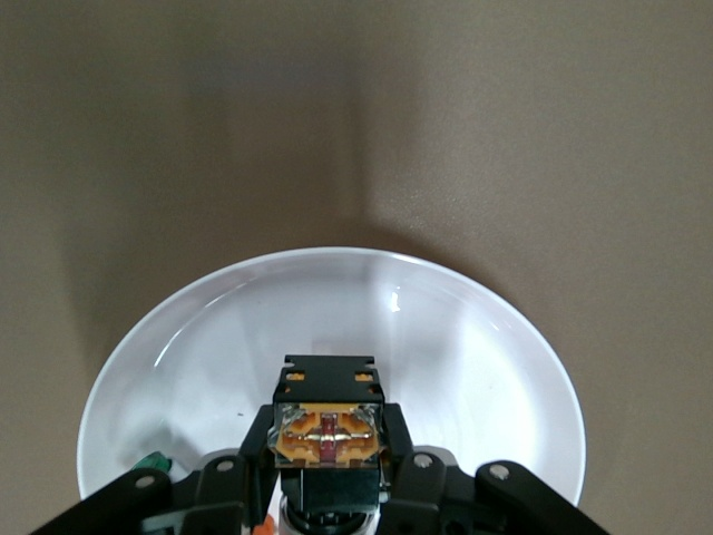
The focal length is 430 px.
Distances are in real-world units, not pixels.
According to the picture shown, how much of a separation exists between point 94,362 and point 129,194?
2.64 inches

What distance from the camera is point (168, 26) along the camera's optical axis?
0.427ft

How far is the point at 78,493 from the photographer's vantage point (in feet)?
0.586

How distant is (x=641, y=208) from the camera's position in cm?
15.2

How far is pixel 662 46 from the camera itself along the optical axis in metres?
0.137

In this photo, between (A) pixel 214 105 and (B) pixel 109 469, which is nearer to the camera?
(A) pixel 214 105

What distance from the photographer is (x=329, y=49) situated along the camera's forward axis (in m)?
0.134

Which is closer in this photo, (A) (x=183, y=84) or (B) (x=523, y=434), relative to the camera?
(A) (x=183, y=84)

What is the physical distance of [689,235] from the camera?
6.10 inches

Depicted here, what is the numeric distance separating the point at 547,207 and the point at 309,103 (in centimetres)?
8.9

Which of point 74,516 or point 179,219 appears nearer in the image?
point 74,516

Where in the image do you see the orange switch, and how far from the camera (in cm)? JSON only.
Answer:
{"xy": [330, 428], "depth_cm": 12.3}

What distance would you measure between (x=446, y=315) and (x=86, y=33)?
14.6 centimetres

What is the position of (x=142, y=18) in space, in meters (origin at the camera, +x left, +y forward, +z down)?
(0.066, 0.129, -0.076)

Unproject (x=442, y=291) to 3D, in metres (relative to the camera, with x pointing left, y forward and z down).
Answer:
(-0.029, 0.148, 0.008)

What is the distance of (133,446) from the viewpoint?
161 millimetres

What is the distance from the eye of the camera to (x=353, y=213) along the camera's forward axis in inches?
5.86

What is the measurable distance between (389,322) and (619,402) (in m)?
0.104
